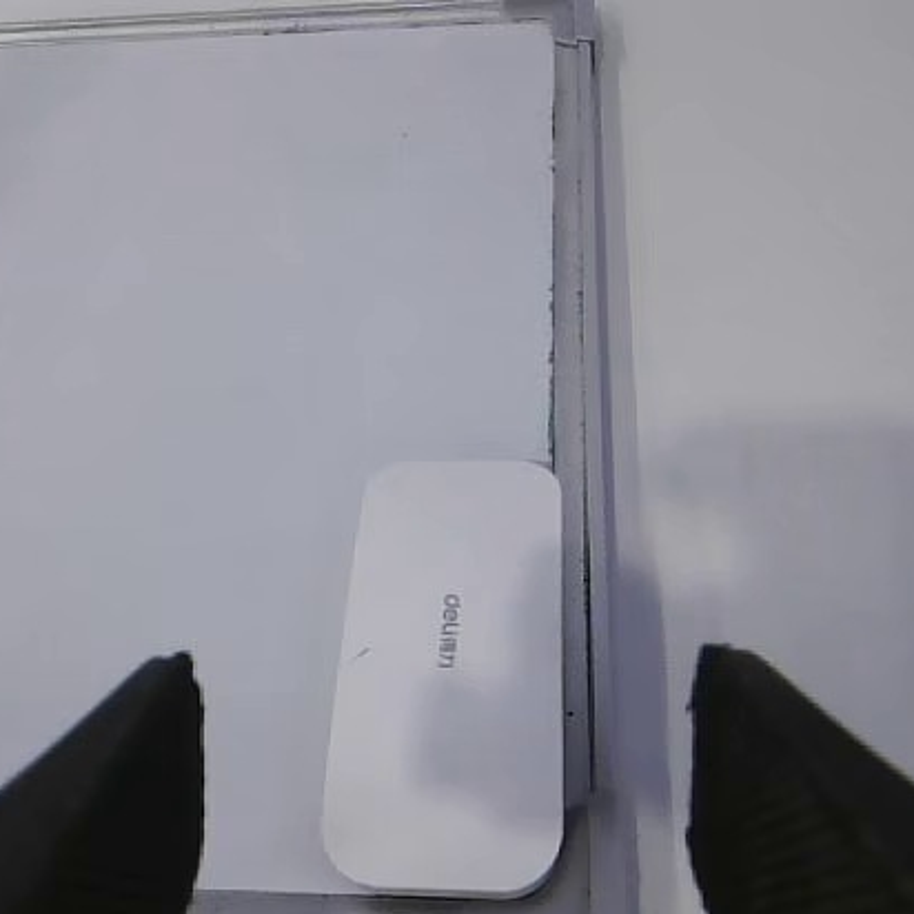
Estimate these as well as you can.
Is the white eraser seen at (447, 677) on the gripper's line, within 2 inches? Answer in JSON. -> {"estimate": false}
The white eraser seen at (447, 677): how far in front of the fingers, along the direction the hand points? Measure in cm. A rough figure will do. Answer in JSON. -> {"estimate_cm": 15}
